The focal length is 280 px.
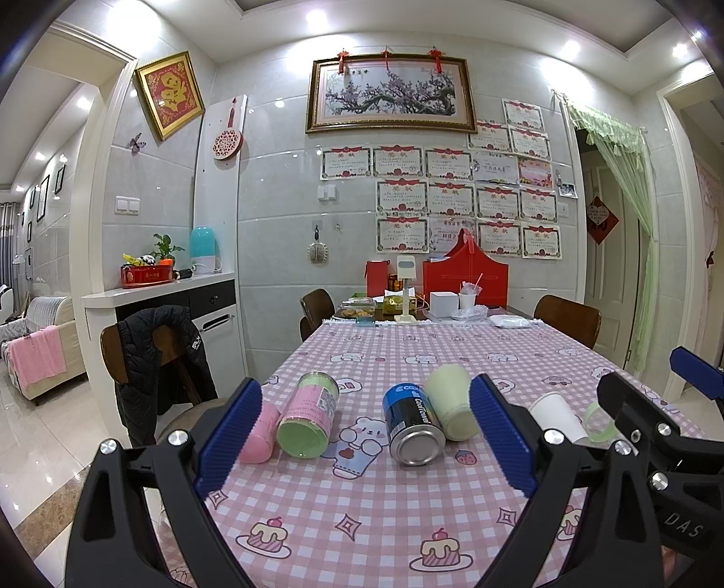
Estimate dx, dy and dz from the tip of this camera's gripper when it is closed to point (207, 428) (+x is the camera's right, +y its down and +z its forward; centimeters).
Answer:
(-5.0, 0.6, -5.8)

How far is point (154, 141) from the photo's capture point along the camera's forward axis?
102.0cm

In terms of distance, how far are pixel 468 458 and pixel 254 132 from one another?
1.857 meters

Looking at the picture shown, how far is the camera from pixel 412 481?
265 millimetres

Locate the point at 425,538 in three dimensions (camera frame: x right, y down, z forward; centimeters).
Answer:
(5.7, 21.8, 18.5)

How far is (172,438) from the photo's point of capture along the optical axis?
63 mm

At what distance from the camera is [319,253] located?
1490 mm

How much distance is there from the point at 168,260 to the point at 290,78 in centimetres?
133.4

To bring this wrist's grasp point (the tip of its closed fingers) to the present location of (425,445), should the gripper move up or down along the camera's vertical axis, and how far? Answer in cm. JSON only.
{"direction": "down", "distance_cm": 12.5}

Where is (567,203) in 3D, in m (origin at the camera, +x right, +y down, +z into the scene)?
(1.221, -0.594, 1.275)

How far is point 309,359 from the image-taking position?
24.98 inches

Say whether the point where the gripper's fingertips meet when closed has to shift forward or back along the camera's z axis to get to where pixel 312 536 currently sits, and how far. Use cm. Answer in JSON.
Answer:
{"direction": "forward", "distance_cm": 5.7}

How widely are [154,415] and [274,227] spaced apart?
1.158 m

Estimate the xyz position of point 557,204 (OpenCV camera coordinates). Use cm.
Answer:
(114.3, -58.0, 128.5)

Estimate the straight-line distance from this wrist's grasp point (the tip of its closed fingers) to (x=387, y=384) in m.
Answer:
0.411

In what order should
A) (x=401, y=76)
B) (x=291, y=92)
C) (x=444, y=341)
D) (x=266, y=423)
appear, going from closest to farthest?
(x=266, y=423) → (x=444, y=341) → (x=401, y=76) → (x=291, y=92)

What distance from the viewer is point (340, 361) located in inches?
24.81

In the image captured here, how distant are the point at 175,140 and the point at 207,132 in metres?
0.264

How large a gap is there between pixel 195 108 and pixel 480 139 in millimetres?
1807

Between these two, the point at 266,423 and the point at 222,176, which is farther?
the point at 222,176

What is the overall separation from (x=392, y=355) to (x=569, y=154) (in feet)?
5.573

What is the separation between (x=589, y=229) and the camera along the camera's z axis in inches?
70.99

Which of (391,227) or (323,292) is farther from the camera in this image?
(391,227)

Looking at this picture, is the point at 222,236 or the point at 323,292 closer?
the point at 323,292

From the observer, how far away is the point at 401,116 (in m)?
1.291

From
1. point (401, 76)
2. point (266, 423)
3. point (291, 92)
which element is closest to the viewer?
point (266, 423)

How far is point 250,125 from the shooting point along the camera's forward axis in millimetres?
1393
